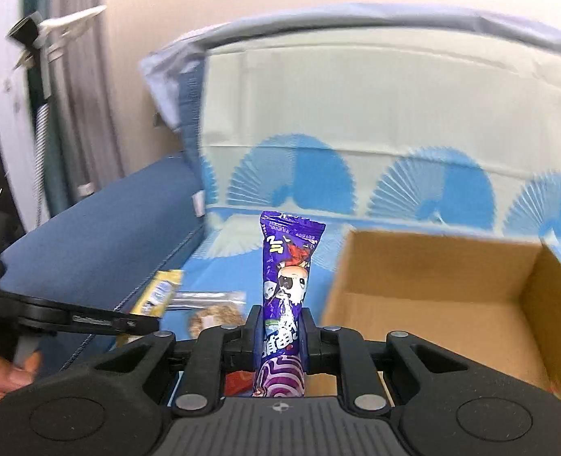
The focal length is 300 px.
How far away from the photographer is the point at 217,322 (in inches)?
15.11

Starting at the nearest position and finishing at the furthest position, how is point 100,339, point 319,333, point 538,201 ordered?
point 319,333
point 100,339
point 538,201

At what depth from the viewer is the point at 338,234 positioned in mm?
599

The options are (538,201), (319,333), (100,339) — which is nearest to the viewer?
(319,333)

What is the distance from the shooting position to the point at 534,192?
47.0 cm

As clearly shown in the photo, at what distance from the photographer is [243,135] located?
62.2 centimetres

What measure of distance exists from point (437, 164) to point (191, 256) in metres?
0.531

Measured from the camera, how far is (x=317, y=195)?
616mm

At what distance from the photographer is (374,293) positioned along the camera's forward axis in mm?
402

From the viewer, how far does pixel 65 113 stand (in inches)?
24.63

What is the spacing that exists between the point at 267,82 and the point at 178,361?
1.985ft

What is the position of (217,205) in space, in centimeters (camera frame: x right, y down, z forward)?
(-14.2, -5.1, 67.9)

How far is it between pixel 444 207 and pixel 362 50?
1.156 feet

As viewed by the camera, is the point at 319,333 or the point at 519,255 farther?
the point at 519,255

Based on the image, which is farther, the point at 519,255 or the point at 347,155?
the point at 347,155

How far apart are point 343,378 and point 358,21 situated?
2.137ft

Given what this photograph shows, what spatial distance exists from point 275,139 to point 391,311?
407 millimetres

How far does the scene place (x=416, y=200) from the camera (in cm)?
56.1

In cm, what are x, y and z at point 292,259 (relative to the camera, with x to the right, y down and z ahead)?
(0.6, 1.5, 14.5)

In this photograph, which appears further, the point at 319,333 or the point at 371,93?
the point at 371,93

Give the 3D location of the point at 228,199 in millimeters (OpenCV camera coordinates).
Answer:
(-117, -64, 674)

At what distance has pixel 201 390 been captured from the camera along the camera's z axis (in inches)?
2.32

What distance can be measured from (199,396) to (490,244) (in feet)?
1.264
